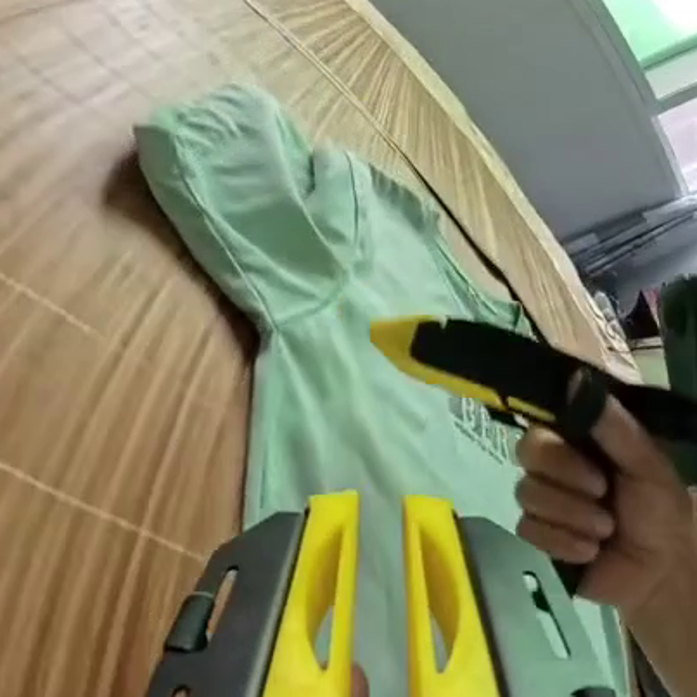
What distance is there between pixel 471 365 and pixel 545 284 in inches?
35.45

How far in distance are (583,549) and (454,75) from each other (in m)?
2.019

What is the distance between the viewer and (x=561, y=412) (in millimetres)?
180

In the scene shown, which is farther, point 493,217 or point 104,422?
point 493,217

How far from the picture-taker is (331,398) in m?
0.256

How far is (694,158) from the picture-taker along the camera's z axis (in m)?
2.018

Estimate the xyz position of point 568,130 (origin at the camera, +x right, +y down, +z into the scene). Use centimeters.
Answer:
(88.6, -98.2, 192.6)

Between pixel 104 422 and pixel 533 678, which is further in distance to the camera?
pixel 104 422

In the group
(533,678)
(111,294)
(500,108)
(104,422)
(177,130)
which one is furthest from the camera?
(500,108)

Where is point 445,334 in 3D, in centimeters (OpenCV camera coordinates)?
(3.7, -0.6, 19.1)

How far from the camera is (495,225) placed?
2.748 feet

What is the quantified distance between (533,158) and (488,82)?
0.398 metres

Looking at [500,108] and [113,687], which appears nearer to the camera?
[113,687]

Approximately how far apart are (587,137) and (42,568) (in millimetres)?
2345

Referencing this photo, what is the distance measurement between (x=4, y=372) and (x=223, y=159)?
0.173 metres

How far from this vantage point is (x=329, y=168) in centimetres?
36.7

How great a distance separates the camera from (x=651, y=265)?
218.5cm

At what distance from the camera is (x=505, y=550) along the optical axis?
9.2 centimetres

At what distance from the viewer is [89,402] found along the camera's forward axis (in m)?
0.159

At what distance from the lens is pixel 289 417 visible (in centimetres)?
22.5

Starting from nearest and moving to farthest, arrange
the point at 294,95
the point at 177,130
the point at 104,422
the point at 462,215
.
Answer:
the point at 104,422 → the point at 177,130 → the point at 294,95 → the point at 462,215

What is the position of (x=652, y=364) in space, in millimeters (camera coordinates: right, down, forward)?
(1133, -9, 1648)

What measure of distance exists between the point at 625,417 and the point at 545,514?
0.183 ft
